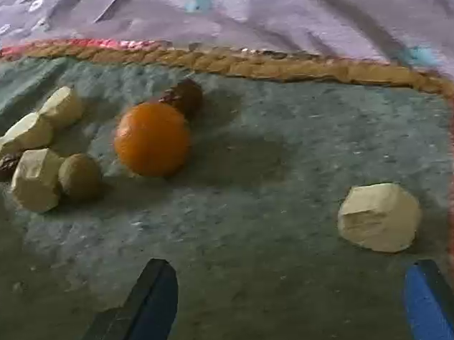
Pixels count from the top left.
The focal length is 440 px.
Operator: How much is the width of the lone beige block at (379, 217)?
A: 2.9 inches
B: 1.8 inches
C: 1.2 inches
D: 4.7 inches
Robot: C
Operator: Depth to the orange at (152, 139), please.
A: 3.6 inches
B: 7.2 inches
C: 1.8 inches
Robot: B
Operator: Need depth of the lone beige block at (379, 217) from the camera.
A: 2.8 inches
B: 0.7 inches
C: 1.4 inches
D: 5.8 inches
Robot: D
